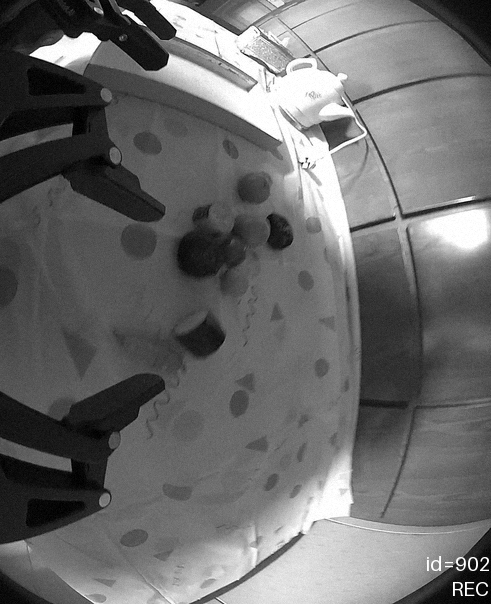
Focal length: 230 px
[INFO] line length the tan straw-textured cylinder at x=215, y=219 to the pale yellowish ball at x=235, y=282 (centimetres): 6.3
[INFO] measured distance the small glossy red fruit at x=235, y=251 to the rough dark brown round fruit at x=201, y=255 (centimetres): 4.4
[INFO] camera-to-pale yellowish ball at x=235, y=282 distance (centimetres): 22.2
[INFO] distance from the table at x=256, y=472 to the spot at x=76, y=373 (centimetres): 24.4
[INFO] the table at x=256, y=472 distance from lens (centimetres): 23.3
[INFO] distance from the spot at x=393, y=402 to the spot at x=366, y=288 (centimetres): 26.0
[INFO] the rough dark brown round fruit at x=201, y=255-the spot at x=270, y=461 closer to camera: rough dark brown round fruit at x=201, y=255
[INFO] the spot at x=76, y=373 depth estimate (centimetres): 12.8
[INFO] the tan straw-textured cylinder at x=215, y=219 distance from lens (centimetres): 20.3
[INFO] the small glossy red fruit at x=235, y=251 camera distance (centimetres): 22.2
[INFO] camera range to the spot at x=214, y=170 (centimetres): 23.7
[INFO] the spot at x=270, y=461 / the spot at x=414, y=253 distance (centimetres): 45.5
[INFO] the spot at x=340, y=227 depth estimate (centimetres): 45.6
